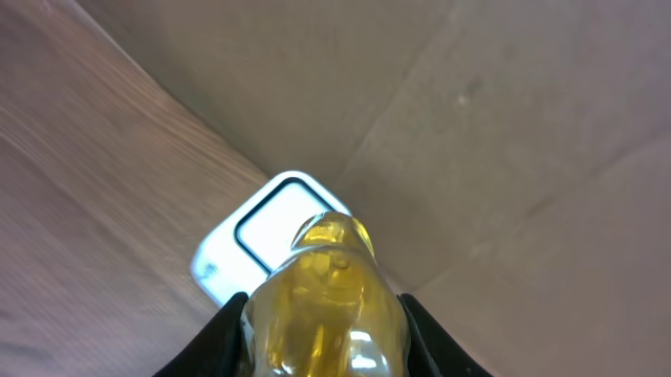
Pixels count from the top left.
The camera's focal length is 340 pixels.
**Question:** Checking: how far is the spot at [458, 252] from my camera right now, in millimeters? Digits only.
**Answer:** 322

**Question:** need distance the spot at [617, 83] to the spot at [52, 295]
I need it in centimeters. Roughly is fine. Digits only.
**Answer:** 42

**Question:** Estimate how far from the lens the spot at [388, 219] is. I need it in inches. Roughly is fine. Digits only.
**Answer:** 14

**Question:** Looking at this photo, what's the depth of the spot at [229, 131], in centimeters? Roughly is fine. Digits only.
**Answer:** 42

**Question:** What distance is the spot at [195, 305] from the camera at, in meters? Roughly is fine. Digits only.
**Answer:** 0.30

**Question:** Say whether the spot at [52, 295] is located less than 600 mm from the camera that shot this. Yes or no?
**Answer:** Yes

